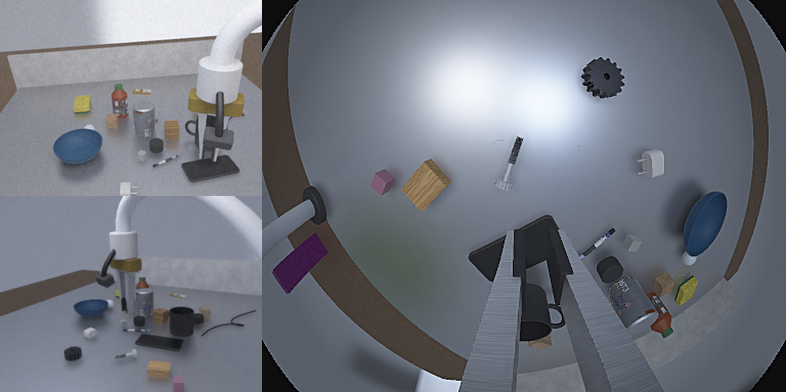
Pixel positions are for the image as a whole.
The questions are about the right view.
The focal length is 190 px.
more distant of the phone near (x=533, y=248) / the block near (x=425, y=184)	the phone
depth reading for the pen near (x=596, y=244)	279 millimeters
relative depth the cube near (x=631, y=243) wrt the bolt near (x=504, y=181)	43 millimeters
